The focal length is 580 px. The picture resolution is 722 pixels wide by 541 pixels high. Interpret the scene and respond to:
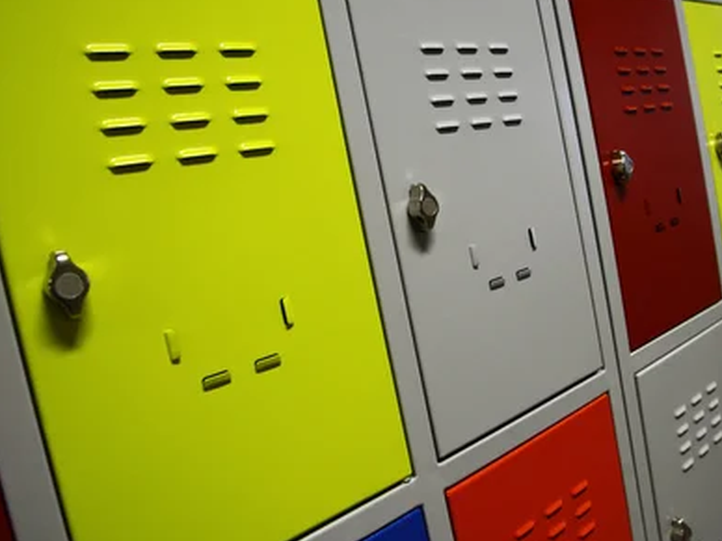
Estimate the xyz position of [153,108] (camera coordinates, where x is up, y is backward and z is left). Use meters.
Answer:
(0.19, -0.69, 0.23)

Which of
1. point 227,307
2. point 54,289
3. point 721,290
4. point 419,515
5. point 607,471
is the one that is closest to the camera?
point 54,289

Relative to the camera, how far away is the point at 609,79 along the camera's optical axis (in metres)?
1.17

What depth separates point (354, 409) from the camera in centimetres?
81

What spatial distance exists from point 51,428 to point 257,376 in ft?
0.70

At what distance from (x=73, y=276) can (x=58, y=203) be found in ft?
0.26

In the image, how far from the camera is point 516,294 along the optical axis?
39.0 inches

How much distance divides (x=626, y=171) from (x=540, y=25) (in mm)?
348

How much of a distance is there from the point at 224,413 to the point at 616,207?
875 mm

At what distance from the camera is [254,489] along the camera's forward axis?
74 cm

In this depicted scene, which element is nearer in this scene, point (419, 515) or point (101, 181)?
point (101, 181)

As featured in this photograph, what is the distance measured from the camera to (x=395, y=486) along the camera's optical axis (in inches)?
33.7

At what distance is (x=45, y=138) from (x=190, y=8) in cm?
23

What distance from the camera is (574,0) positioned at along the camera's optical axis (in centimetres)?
111

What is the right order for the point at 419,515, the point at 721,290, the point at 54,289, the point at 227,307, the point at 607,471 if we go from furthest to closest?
the point at 721,290 → the point at 607,471 → the point at 419,515 → the point at 227,307 → the point at 54,289

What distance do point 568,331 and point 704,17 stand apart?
101cm

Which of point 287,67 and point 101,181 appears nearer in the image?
point 101,181

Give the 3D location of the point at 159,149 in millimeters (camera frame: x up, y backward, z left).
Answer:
(139, -688, 225)

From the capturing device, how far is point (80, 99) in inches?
25.5

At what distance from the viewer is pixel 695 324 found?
4.33 ft

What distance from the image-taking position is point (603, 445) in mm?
1124

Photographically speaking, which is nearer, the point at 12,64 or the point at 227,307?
the point at 12,64

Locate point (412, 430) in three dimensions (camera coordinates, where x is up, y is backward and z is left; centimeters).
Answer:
(-23, -87, -8)
